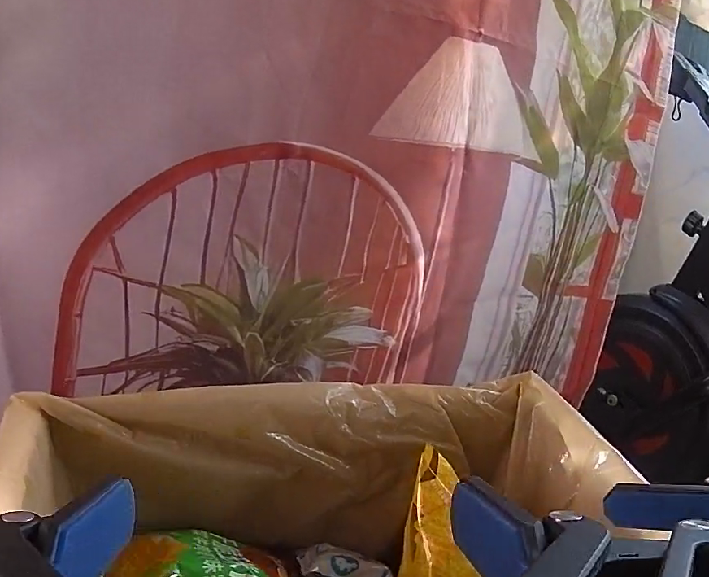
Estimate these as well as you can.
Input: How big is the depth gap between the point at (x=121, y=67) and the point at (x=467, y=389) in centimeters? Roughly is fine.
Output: 6 centimeters
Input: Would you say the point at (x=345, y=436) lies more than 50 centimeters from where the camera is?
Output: no
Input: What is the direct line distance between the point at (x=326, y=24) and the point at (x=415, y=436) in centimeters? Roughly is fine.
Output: 35 centimeters
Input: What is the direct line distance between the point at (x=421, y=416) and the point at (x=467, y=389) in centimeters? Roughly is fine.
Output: 3 centimeters
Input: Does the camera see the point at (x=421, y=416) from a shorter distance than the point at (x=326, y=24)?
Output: yes
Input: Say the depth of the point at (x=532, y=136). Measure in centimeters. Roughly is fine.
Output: 71 centimeters
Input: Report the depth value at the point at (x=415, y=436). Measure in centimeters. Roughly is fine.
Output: 34 centimeters
